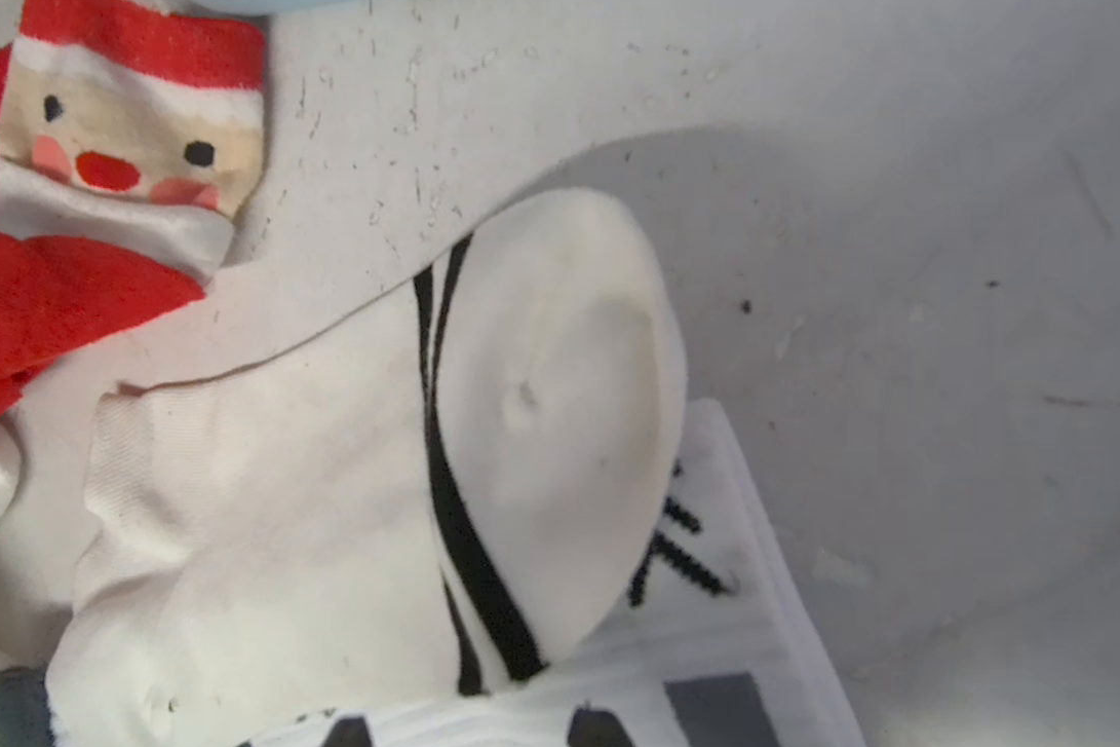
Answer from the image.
If someone looks at this photo as it is, which side, left or right, should they search for the white sock located at (x=381, y=511)? Answer in JSON.
=> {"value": "left"}
After spinning the image half a turn, is the white sock located at (x=381, y=511) on the right-hand side? Answer in JSON.
=> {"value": "yes"}
